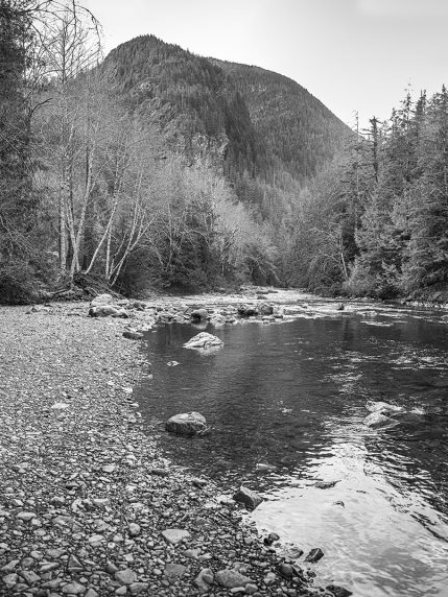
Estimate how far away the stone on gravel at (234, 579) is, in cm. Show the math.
Edges: (214, 579), (250, 579)
Real size ~ 23.4 cm
Size in pixels = 250 - 214 = 36 px
Focal length ~ 490 px
Depth = focal length * real size / size in pixels = 490 * 23.4 / 36 = 318.5 cm
